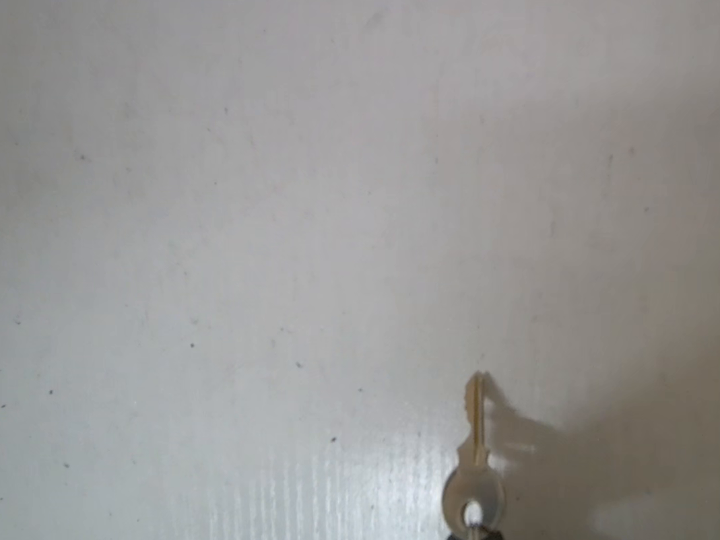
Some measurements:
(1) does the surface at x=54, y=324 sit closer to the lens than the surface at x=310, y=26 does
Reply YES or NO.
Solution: NO
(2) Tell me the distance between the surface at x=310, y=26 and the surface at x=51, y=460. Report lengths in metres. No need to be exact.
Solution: 0.18
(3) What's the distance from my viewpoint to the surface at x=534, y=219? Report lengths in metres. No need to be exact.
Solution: 0.09
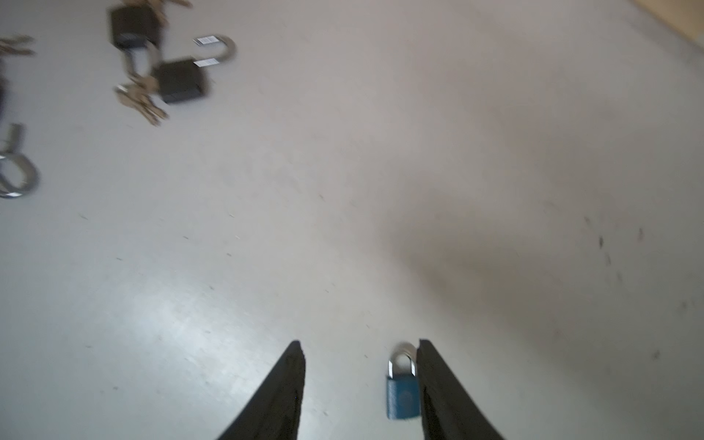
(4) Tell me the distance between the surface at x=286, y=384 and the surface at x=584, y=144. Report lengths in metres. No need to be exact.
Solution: 0.29
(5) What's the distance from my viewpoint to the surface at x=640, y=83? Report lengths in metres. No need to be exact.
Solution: 0.24
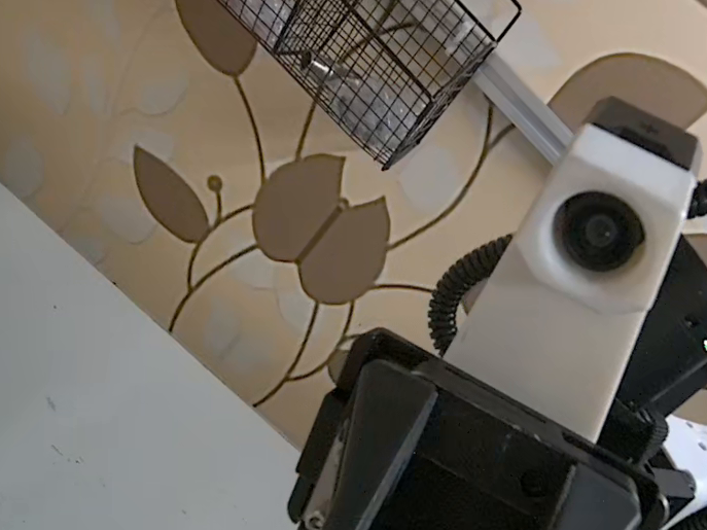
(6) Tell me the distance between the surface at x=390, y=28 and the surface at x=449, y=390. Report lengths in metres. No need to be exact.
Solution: 0.52
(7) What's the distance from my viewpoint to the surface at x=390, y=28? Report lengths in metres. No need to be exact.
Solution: 0.65
